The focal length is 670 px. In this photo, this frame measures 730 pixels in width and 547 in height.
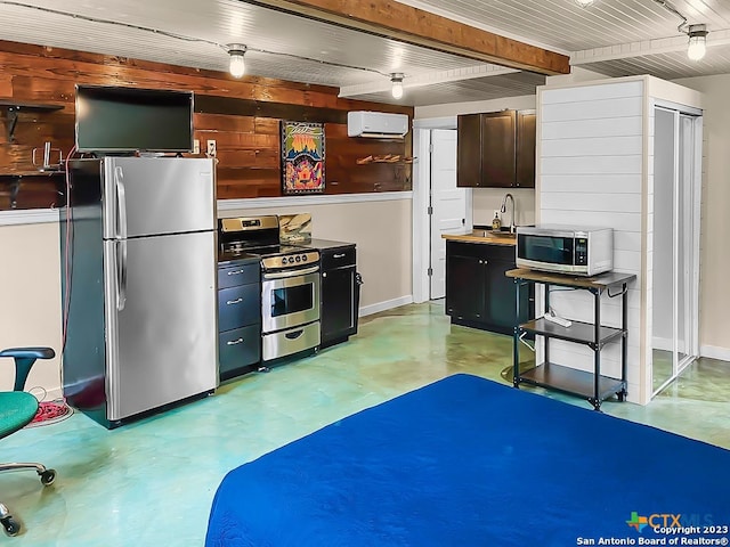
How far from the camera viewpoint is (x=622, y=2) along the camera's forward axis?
11.8 ft

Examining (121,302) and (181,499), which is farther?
(121,302)

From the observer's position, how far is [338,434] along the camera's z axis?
2.39m

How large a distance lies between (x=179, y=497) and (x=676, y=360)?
3802mm

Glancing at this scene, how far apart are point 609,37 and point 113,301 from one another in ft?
11.9

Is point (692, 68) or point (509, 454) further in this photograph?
point (692, 68)

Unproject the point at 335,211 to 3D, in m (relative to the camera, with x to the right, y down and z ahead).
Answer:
(-0.30, -0.65, 6.95)

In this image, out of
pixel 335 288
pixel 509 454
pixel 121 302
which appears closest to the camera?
pixel 509 454

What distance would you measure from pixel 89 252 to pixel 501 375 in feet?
10.4

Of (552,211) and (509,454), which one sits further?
(552,211)

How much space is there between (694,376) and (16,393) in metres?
4.69

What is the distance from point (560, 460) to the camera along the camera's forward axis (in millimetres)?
2148

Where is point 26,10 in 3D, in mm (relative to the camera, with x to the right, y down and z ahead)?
(-1819, -1414, 3584)

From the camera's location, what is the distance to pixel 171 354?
447 centimetres

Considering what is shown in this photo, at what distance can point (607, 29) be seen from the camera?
4199mm

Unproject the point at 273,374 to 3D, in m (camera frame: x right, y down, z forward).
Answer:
(-0.74, 0.81, 5.37)

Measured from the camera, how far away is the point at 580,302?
15.6ft

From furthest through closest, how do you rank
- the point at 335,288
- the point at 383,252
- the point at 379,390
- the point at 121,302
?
the point at 383,252 → the point at 335,288 → the point at 379,390 → the point at 121,302

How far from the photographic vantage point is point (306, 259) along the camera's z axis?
573cm

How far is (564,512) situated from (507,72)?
4.04 meters

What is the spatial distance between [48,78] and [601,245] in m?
3.87

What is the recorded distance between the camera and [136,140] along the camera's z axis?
448 cm

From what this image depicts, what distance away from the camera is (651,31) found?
429cm
